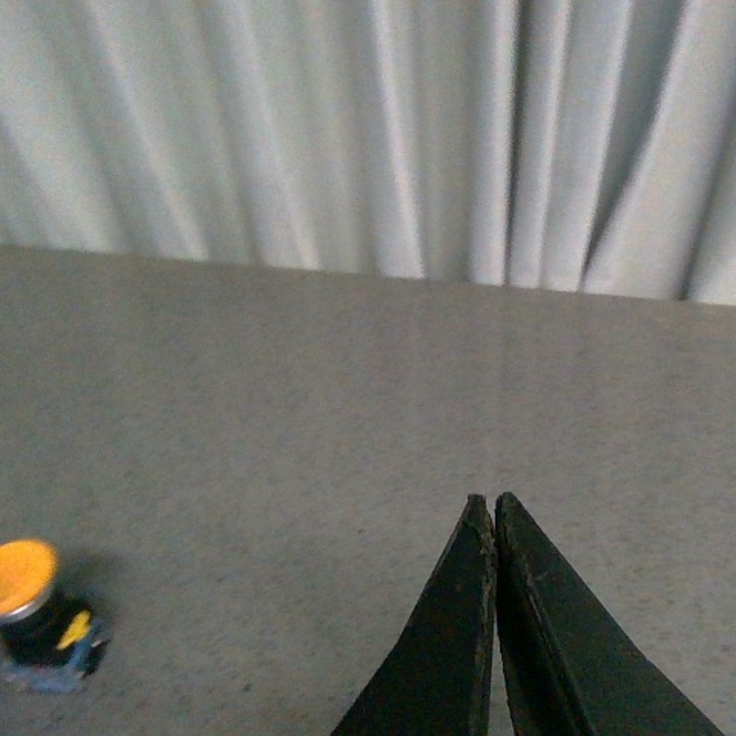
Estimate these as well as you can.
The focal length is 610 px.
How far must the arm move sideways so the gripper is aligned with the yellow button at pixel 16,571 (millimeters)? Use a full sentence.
The horizontal offset in the image from the tool tip to the yellow button at pixel 16,571 is 196mm left.
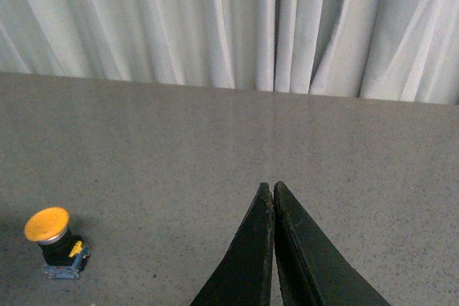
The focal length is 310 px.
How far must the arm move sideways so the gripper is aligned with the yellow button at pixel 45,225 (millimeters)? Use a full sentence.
The horizontal offset in the image from the tool tip to the yellow button at pixel 45,225 is 202mm left.
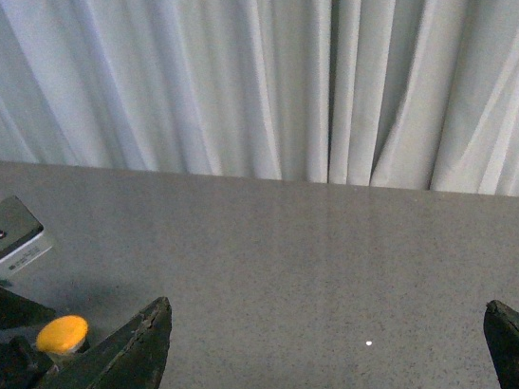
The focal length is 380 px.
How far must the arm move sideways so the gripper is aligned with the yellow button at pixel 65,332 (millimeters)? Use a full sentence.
The horizontal offset in the image from the tool tip to the yellow button at pixel 65,332 is 201mm left.
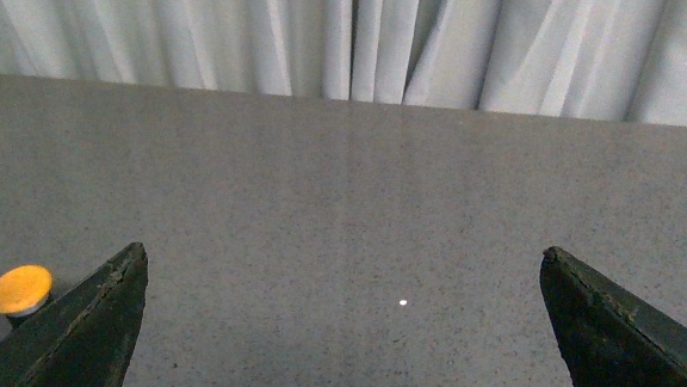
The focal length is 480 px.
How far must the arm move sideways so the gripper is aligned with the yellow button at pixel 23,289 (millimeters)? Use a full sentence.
The horizontal offset in the image from the tool tip to the yellow button at pixel 23,289 is 195mm left.
